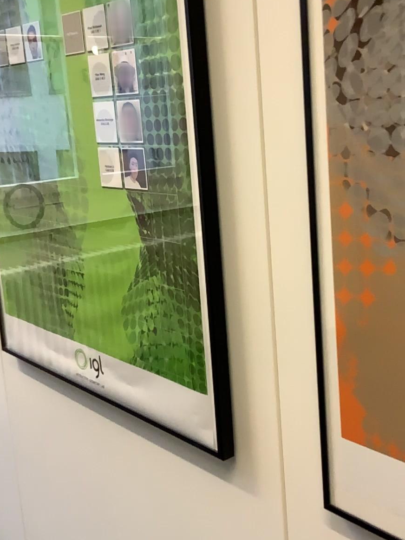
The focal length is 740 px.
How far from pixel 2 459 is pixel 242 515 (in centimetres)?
116

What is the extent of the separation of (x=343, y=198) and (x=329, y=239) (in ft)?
0.23

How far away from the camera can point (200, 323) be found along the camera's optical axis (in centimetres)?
125

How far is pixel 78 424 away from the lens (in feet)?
5.92

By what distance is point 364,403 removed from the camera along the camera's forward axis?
101 centimetres

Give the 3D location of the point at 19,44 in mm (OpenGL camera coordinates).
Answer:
(-399, 492, -1625)

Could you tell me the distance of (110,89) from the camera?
1.36 m

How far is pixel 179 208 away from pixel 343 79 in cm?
43

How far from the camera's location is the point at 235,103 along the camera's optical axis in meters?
1.13

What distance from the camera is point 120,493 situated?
171 centimetres

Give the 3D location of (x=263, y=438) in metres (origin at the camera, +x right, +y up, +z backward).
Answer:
(0.10, -0.28, -1.24)

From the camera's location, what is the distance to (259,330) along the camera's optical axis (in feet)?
3.91

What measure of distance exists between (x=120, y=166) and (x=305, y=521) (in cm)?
70

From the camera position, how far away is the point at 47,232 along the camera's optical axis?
65.9 inches

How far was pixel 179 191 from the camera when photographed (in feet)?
4.12

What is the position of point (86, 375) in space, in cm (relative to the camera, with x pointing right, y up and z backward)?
(-26, -23, -166)
